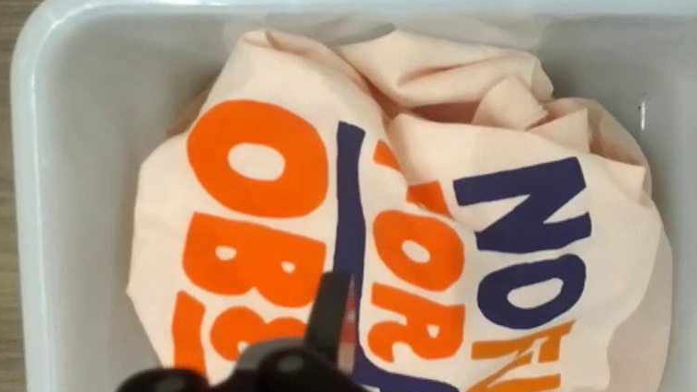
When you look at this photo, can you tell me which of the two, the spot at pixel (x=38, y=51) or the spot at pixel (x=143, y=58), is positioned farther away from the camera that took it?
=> The spot at pixel (x=143, y=58).
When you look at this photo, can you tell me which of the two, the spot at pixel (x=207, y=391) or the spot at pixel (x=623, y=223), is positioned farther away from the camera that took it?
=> The spot at pixel (x=623, y=223).
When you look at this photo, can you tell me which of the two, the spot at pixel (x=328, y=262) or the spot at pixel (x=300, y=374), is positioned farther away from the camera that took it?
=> The spot at pixel (x=328, y=262).
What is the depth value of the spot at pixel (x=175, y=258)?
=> 267 mm.
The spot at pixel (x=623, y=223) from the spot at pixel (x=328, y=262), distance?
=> 107 mm.
